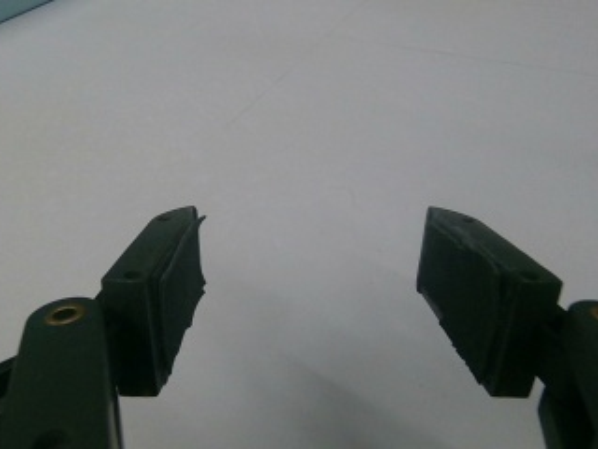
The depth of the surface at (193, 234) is 3.6 inches.
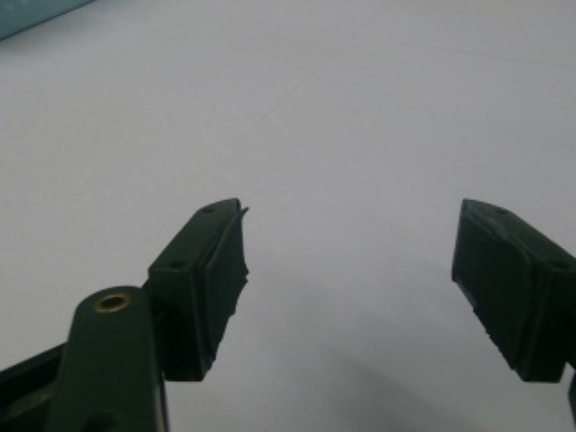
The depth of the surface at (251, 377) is 5.3 inches.
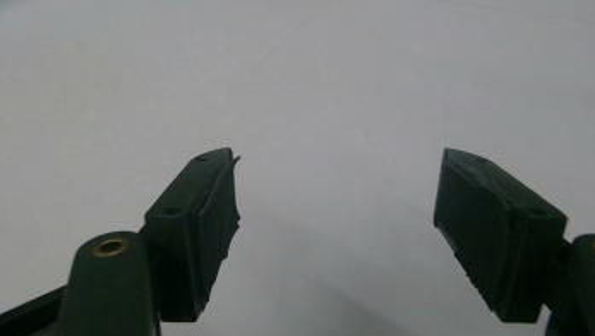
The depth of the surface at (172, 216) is 2.7 inches.
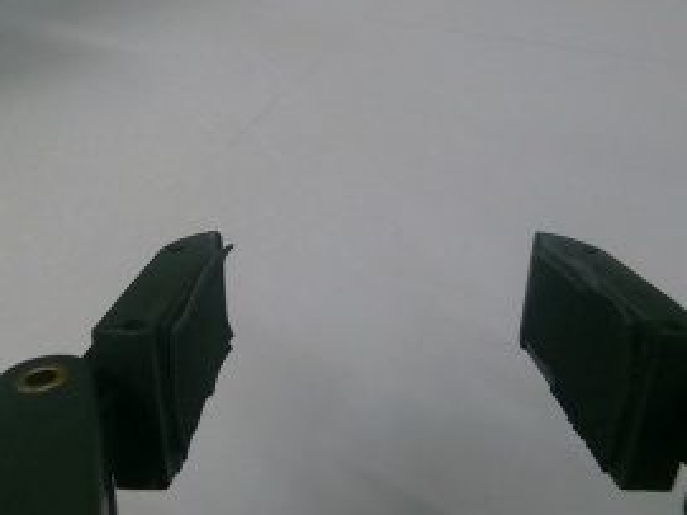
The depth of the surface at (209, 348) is 3.5 inches.
